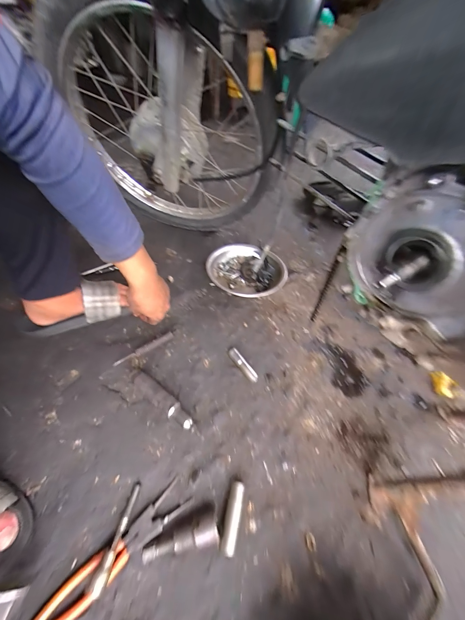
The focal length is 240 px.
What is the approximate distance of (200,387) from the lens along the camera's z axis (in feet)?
1.544

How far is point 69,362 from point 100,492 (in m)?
0.263

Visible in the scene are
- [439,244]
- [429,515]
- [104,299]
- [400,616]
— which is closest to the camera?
[439,244]

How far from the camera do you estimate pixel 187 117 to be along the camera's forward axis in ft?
1.714

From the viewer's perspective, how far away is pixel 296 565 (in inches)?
12.63

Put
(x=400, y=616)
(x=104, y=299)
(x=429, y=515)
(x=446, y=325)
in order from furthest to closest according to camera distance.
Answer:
(x=104, y=299), (x=429, y=515), (x=400, y=616), (x=446, y=325)

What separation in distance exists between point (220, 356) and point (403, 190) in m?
0.409

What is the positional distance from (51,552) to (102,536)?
63 millimetres

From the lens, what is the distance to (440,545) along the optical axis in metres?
0.329

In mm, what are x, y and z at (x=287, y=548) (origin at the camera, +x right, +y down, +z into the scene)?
(77, 333, 331)

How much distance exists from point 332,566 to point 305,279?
0.546 metres

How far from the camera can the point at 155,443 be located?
0.409 metres

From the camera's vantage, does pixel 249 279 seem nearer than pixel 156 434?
No

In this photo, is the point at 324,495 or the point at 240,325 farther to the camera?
the point at 240,325

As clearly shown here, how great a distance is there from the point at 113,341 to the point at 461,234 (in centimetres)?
59.1

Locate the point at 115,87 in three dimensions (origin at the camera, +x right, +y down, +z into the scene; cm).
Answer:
(-23.7, -44.9, 48.0)

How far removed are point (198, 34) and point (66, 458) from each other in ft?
2.347

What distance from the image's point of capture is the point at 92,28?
40.5 cm

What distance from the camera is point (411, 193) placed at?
0.204 m

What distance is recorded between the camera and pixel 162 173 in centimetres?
53.9

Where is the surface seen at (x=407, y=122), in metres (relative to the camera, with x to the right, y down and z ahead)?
(0.114, -0.122, 0.155)

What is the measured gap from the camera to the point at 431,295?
22.9 centimetres

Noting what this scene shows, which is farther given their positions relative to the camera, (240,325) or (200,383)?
(240,325)
